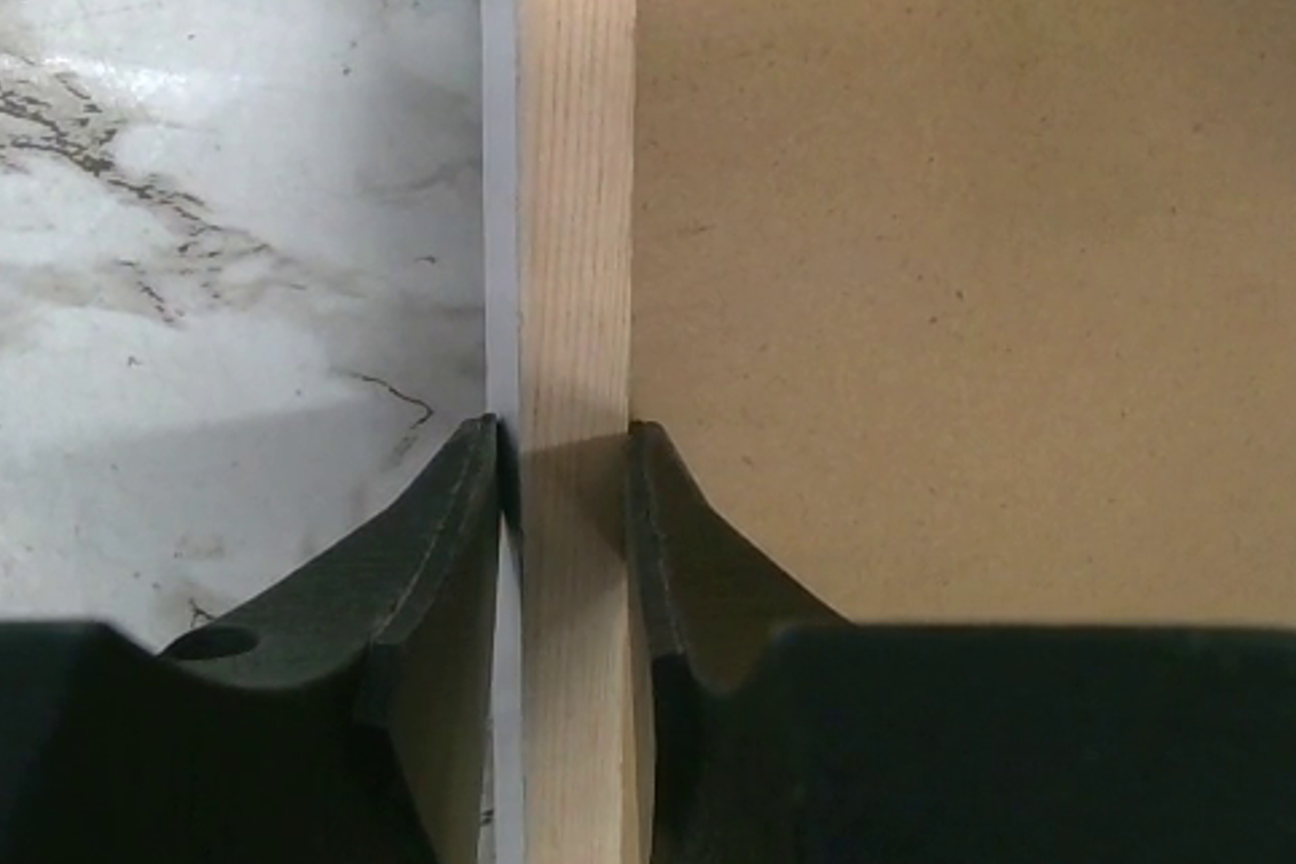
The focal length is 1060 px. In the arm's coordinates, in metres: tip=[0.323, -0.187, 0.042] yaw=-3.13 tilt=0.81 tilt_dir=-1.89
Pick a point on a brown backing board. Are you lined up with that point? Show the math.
Brown backing board: pixel (1047, 218)
Going straight down, the gripper lands at: (565, 446)
Gap right in the image ≈ 0.081 m
Gap up in the image ≈ 0.031 m
Image right, in the arm's axes = (cos(yaw), sin(yaw)) = (cos(-3.13), sin(-3.13)) = (-1.000, -0.012)
Image up, in the arm's axes = (-sin(yaw), cos(yaw)) = (0.012, -1.000)
Move = gap right × image right + gap up × image up = 0.081 × (-1.000, -0.012) + 0.031 × (0.012, -1.000) = (-0.081, -0.032) m
Goal = tip + move = (0.323, -0.187) + (-0.081, -0.032) = (0.242, -0.219) m
Length of the move = √((-0.081)² + (-0.032)²) = 0.087 m
Lined up (within 0.02 m)? 0.087 ≥ 0.02, so no
